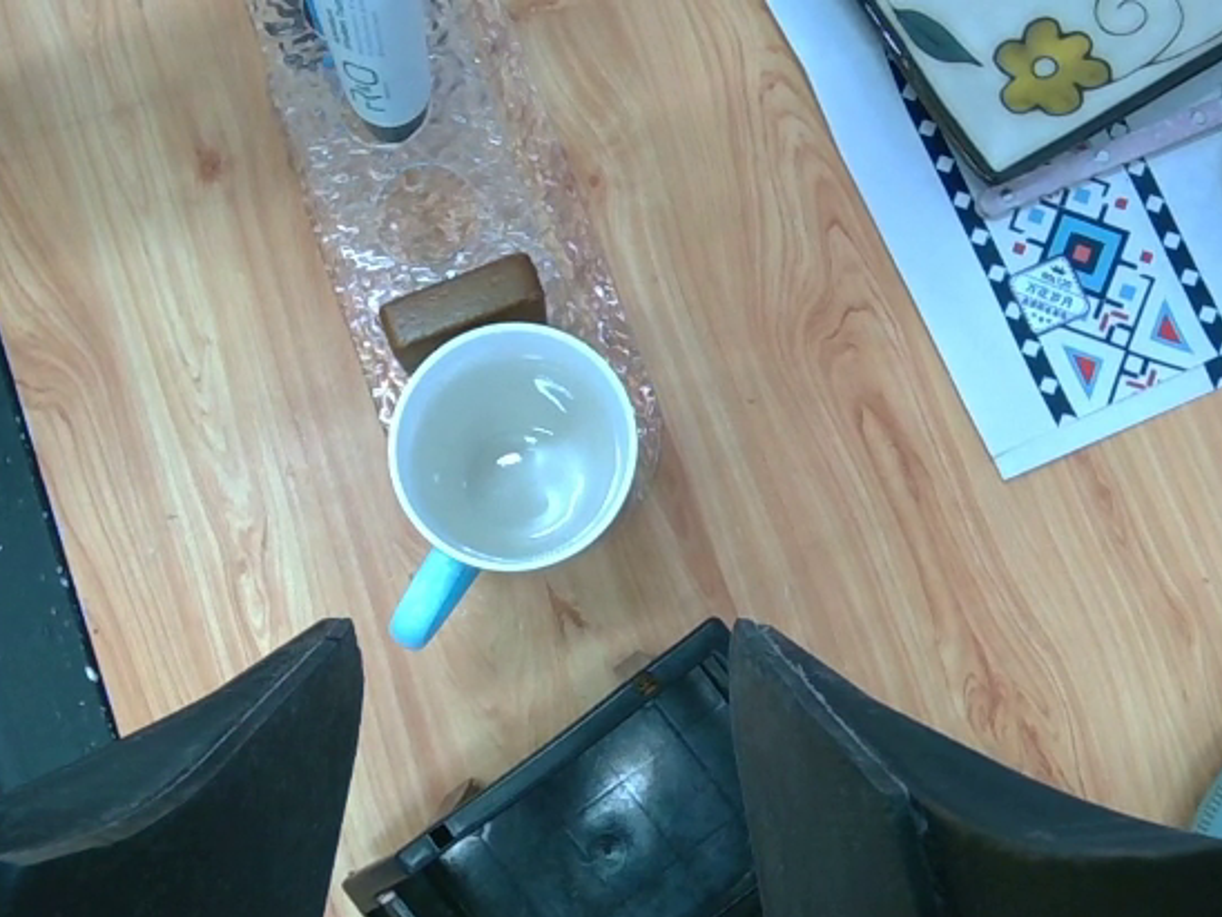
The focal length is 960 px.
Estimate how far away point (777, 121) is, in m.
0.43
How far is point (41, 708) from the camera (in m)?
0.42
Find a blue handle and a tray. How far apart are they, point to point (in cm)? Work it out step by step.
Blue handle: pixel (447, 578), depth ≈ 31.9 cm
Tray: pixel (565, 915), depth ≈ 40.2 cm
Offset in the image plane ≈ 15.2 cm
Depth offset = 40.2 - 31.9 = 8.3 cm
Total distance = √(offset in the image plane² + depth offset²) = √(15.2² + 8.3²) = 17.3 cm
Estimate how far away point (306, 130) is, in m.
0.43
